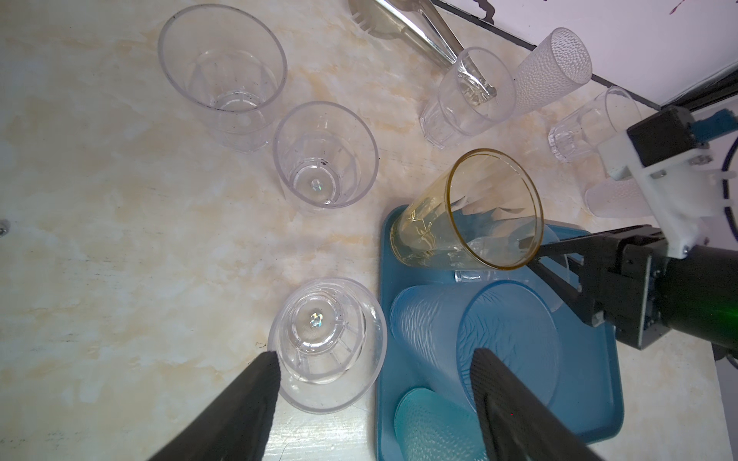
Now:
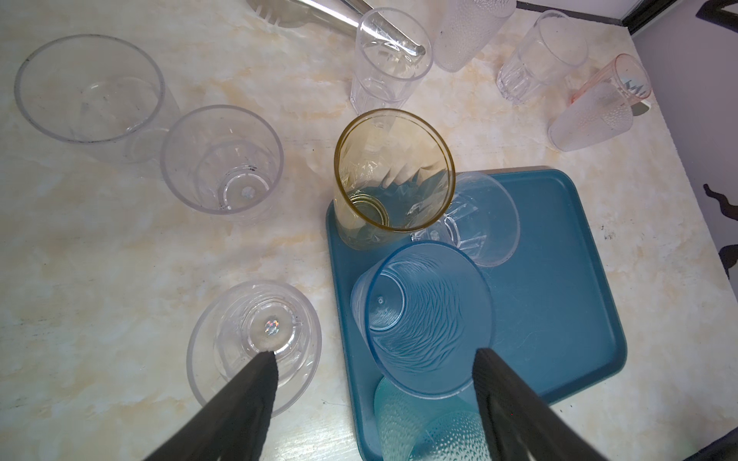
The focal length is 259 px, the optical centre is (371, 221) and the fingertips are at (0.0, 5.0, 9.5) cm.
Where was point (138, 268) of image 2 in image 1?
[203, 232]
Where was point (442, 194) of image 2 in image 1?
[528, 240]
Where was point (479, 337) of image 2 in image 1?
[537, 382]
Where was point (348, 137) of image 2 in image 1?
[458, 165]
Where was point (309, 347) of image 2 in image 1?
[359, 348]
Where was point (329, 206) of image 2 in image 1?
[389, 217]
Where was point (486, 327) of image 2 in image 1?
[549, 373]
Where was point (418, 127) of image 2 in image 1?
[515, 173]
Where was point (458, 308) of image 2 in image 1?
[513, 347]
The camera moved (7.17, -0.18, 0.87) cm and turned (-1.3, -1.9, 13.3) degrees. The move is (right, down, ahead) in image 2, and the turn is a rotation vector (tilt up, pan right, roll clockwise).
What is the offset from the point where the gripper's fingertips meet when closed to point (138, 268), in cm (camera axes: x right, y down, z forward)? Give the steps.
In image 1: (203, 232)
Lens distortion: small
Without the rotation = (203, 232) rotated by (1.3, 1.9, -13.3) degrees = (221, 263)
Shift in x = 221 - 138 = 83 px
Pixels from centre = 221 - 371 = -150 px
Depth = (focal length · move right - pixels from centre · move ahead) / shift = (259 · 7.17 - (-150) · 0.87) / 83 = (1857.03 - (-130.5)) / 83 = 1987.53 / 83 = 23.9 cm
Right of the camera ≈ -21.6 cm
Down from the camera ≈ 4.2 cm
From the fingertips = (right, down, depth) - fingertips = (-21.6, 4.2, 23.9) - (0.0, 5.0, 9.5) = (-21.6, -0.8, 14.4) cm
Between the fingers? no
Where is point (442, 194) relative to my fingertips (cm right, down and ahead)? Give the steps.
In image 1: (528, 240)
Lens distortion: small
Without the rotation = (528, 240) rotated by (1.3, 1.9, -13.3) degrees = (539, 196)
Shift in x = 539 - 442 = 97 px
Pixels from centre = 539 - 371 = 168 px
Depth = (focal length · move right - pixels from centre · move ahead) / shift = (259 · 7.17 - 168 · 0.87) / 97 = (1857.03 - 146.16) / 97 = 1710.87 / 97 = 17.6 cm
Right of the camera = (x - centre x) · depth / focal length = (442 - 371) · 17.6 / 259 = 4.8 cm
Down from the camera = (y - centre y) · depth / focal length = (194 - 221) · 17.6 / 259 = -1.8 cm
From the fingertips = (right, down, depth) - fingertips = (4.8, -1.8, 17.6) - (0.0, 5.0, 9.5) = (4.8, -6.8, 8.1) cm
Between the fingers? no
